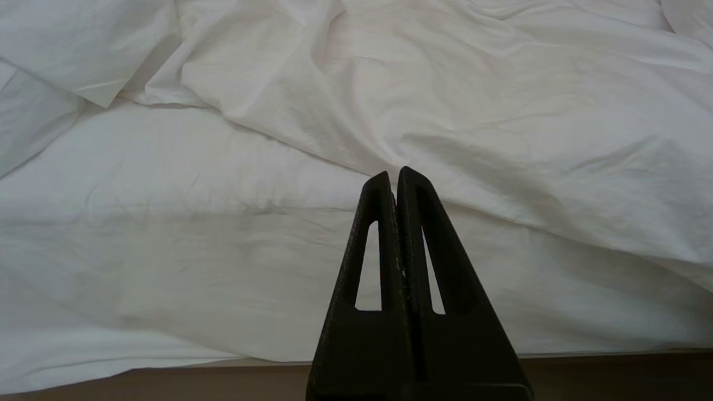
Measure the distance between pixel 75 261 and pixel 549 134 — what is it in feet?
1.603

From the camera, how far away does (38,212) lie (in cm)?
41.5

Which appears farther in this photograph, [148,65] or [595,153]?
[148,65]

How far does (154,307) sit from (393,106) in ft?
1.121

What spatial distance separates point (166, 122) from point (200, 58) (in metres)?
0.079

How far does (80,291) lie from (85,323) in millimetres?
55

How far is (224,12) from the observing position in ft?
1.531

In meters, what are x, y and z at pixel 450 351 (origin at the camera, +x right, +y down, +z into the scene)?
(0.017, 0.028, 0.077)

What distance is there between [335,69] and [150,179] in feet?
0.697

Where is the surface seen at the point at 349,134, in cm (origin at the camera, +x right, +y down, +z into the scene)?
(-0.6, -6.1, 38.3)

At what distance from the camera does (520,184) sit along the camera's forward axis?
1.208 feet

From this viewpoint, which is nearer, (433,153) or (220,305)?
(433,153)

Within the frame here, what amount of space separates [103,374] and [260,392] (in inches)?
7.41

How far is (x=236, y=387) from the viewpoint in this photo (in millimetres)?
544

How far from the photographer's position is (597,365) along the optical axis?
0.522 meters

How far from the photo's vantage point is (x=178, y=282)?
0.448 metres

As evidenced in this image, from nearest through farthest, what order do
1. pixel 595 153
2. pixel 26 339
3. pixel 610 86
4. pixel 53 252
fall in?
pixel 595 153, pixel 610 86, pixel 53 252, pixel 26 339

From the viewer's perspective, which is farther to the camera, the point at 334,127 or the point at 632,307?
the point at 632,307

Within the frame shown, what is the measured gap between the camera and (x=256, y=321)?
1.561 ft

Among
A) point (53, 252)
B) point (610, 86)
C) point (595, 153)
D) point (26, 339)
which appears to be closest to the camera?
point (595, 153)

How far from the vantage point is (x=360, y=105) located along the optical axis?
0.396 meters

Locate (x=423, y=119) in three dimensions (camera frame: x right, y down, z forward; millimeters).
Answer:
(61, -74, 383)

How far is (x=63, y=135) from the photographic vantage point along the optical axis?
17.32 inches
